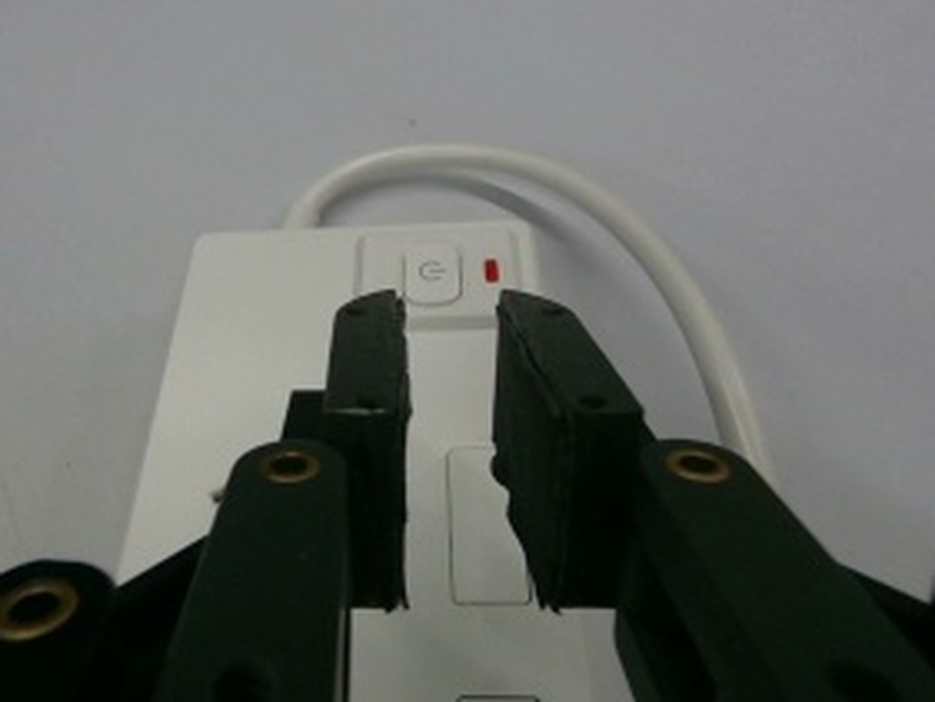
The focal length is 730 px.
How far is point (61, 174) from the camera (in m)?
0.238
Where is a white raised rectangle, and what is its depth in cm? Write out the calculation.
Position in the image: (487, 520)
Edge pixels: (484, 446), (491, 602)
Size in pixels = √((491 − 484)² + (602 − 446)²) = 156 px
Real size ≈ 2.9 cm
Depth = focal length × real size ÷ size in pixels = 730 × 2.9 ÷ 156 = 13.6 cm
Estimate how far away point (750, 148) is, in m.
0.219
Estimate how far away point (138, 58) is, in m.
0.275
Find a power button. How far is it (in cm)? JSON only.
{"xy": [430, 271], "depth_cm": 16.7}
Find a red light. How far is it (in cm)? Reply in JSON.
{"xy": [494, 267], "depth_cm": 16.6}
